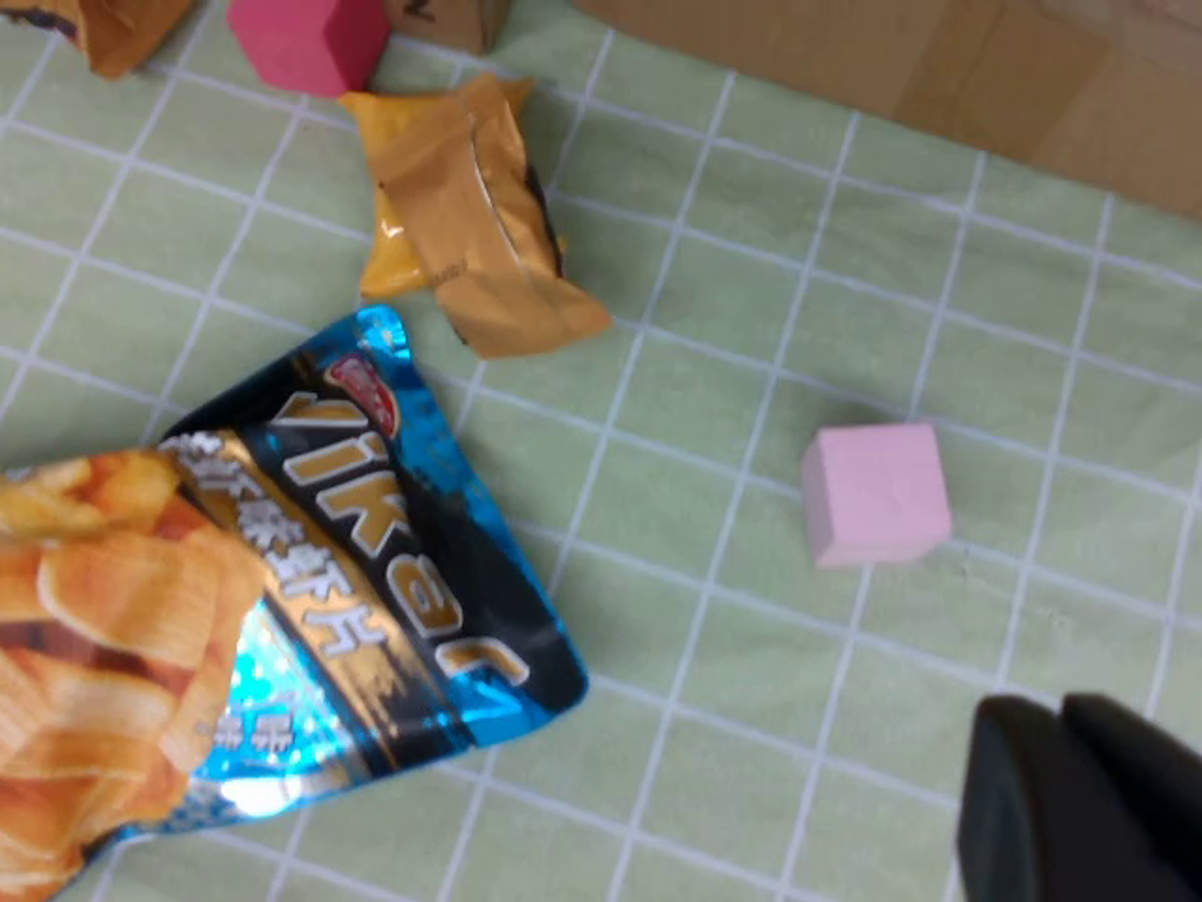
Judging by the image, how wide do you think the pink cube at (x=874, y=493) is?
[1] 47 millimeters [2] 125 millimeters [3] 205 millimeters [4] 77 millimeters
[1]

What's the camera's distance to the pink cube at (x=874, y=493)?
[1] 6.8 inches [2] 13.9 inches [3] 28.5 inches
[2]

